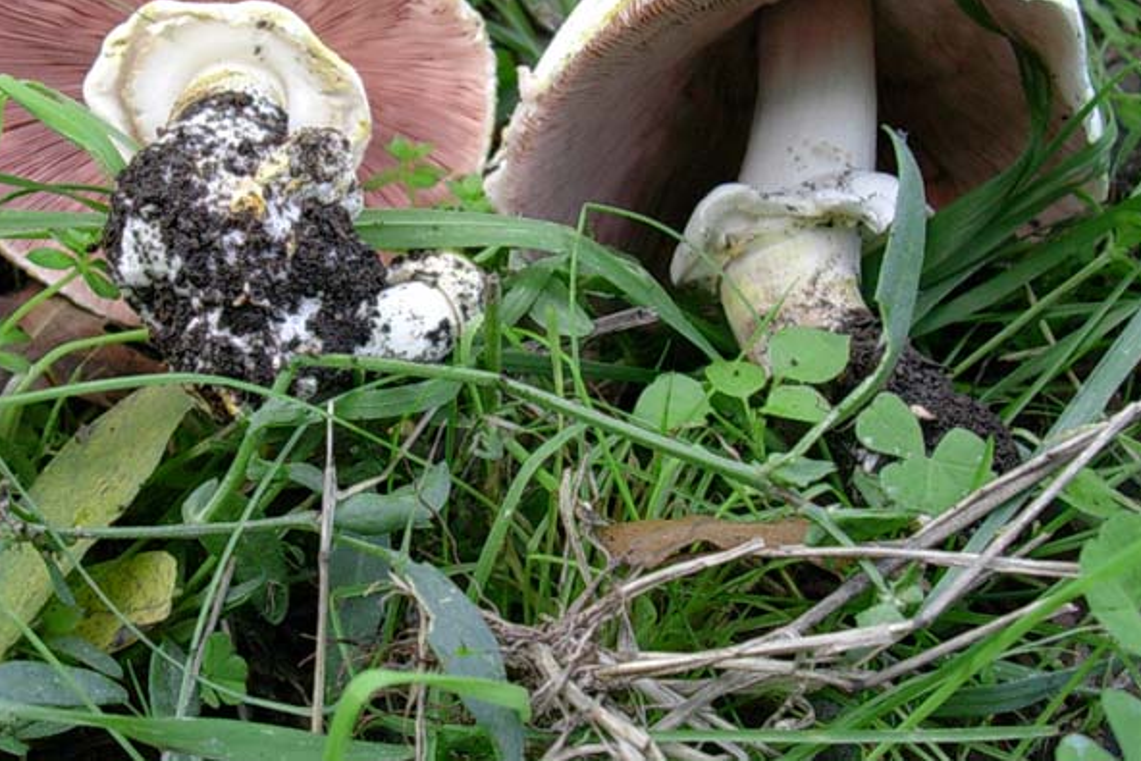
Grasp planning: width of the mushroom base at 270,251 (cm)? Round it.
5
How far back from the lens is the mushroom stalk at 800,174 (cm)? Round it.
37
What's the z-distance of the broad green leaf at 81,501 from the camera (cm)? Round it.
33
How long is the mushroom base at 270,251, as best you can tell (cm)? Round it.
7
